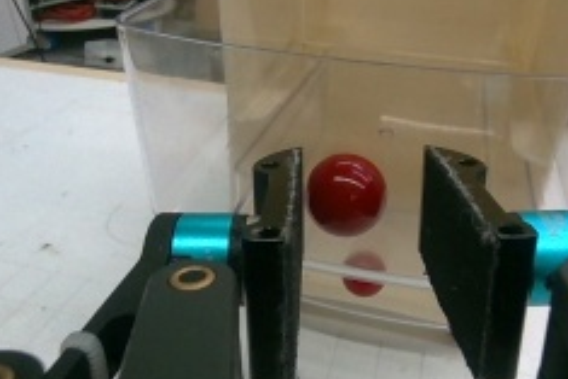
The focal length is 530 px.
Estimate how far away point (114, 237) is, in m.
0.306
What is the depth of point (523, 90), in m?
0.103
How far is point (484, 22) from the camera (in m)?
0.292
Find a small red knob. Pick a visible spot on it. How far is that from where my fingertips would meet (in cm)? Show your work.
Where the fingertips would meet: pixel (349, 213), depth ≈ 11.2 cm
Small red knob: pixel (346, 194), depth ≈ 11.7 cm
Ahead = object depth - fingertip depth = 11.7 - 11.2 = 0.5 cm
Right of the fingertips ≈ 0.0 cm
Down from the fingertips ≈ -0.4 cm
Straight-line distance = √(ahead² + right² + down²) = √(0.5² + 0.0² + (-0.4)²) = 0.6 cm
